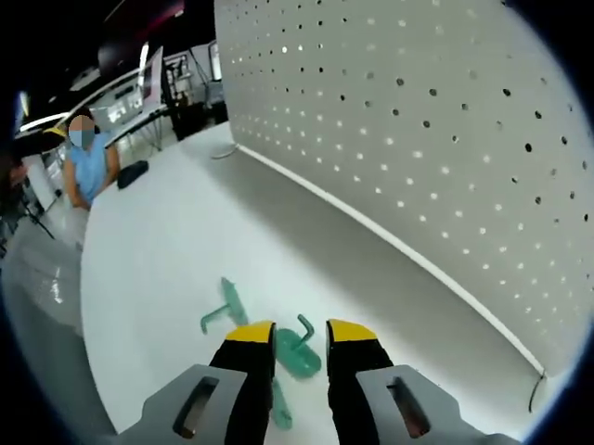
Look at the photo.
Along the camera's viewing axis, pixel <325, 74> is 13.8 centimetres out.
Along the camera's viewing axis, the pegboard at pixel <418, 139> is 11.7 centimetres out.
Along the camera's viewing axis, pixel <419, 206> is 14.7 centimetres out.
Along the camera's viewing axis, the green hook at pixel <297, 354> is 12.5 centimetres out.
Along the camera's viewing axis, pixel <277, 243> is 19.9 centimetres out.
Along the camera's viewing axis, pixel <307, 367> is 11.8 centimetres out.
